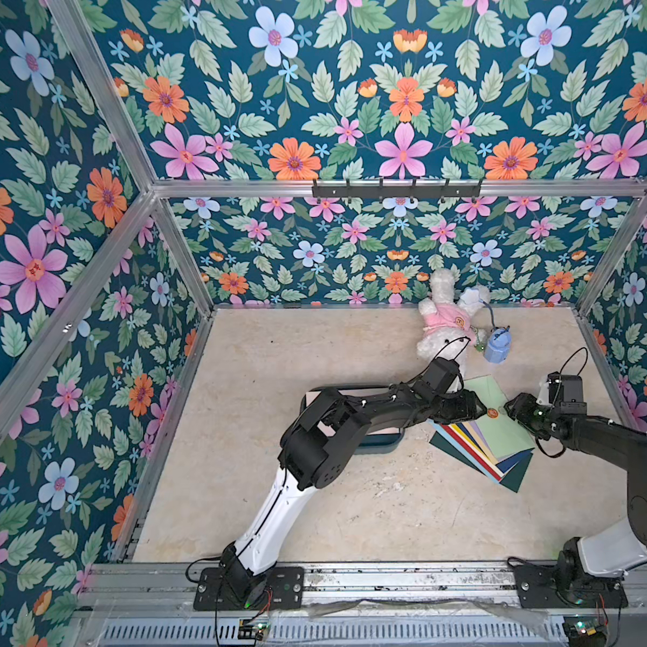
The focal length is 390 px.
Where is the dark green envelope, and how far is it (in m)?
(513, 482), 0.887 m
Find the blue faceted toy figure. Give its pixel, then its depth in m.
(500, 339), 1.034 m
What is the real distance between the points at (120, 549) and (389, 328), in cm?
82.9
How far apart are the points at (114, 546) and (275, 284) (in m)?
0.75
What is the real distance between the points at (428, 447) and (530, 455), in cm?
23.6
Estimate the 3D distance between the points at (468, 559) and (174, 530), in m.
0.61
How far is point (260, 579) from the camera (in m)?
0.66
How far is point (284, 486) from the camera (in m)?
0.60
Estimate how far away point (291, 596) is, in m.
0.74
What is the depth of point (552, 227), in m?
1.06
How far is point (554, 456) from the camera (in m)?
0.79
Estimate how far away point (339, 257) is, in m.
1.13
